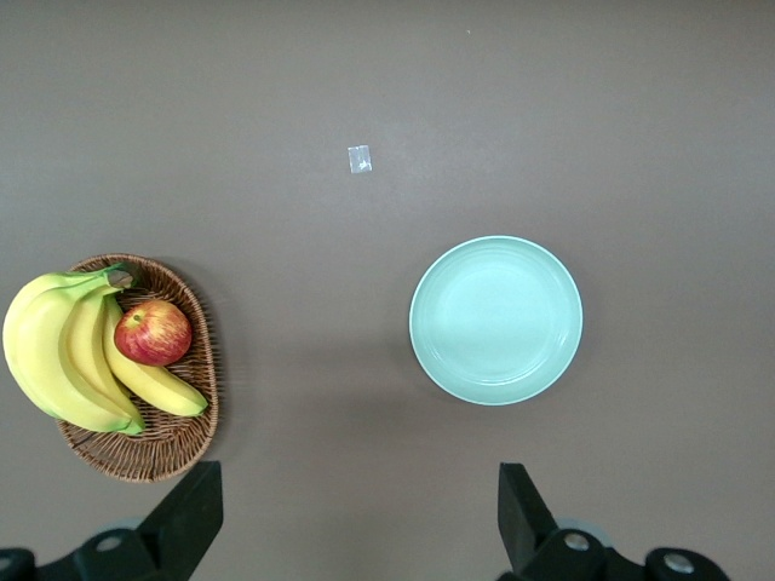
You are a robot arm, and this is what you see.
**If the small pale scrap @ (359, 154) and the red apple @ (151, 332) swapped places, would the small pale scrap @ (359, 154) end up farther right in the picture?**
No

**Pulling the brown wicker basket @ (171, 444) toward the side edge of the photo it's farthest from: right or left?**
Right

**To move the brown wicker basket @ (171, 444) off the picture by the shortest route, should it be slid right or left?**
Left

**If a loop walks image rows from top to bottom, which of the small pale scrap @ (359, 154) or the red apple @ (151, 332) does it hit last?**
The red apple

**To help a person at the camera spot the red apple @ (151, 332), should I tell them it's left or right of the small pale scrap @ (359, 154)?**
Left

